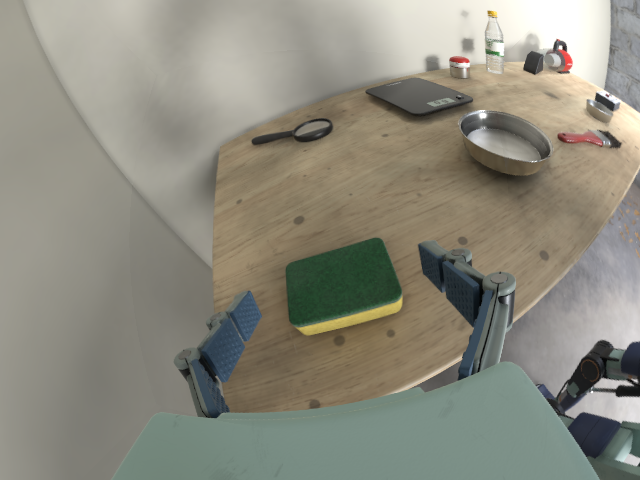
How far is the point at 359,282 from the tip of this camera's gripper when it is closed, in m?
0.034

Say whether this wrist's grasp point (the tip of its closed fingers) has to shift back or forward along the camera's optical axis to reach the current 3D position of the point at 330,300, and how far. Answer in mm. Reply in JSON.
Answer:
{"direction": "forward", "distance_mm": 24}

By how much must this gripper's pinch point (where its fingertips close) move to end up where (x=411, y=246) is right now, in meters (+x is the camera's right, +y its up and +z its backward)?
(0.083, 0.026, -0.070)

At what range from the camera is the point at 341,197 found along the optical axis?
312 millimetres

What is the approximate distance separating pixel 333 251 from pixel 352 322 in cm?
6.6

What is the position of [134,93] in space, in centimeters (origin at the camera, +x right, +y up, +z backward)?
(-46.5, 36.7, -40.3)

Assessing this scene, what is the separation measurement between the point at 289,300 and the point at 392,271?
0.090 metres

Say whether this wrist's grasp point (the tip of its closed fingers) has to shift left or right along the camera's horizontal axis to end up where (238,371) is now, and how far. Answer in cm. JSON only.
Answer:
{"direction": "left", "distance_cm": 9.0}

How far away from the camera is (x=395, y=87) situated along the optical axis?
48.6 cm

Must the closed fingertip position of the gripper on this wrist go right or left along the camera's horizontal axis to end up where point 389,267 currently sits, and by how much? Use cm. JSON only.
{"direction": "right", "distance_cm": 4.6}

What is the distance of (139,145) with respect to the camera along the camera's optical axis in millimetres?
500

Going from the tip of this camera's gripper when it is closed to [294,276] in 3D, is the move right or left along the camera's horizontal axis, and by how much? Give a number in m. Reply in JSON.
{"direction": "left", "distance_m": 0.034}

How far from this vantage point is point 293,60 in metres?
0.494

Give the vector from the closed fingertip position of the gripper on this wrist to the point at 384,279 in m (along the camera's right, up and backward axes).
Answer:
(0.041, 0.001, -0.022)

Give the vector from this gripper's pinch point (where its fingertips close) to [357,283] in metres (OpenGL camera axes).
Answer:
(0.019, -0.003, -0.027)

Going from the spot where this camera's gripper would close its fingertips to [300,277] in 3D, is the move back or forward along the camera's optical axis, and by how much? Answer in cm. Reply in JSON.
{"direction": "forward", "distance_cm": 4.7}

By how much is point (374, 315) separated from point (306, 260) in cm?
7.9

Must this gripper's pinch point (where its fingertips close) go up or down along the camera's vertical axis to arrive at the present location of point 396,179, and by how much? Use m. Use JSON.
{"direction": "up", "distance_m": 0.113}

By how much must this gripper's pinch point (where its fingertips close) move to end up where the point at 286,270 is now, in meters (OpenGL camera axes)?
(-0.042, 0.004, -0.056)

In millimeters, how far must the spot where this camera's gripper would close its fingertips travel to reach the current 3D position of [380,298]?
40
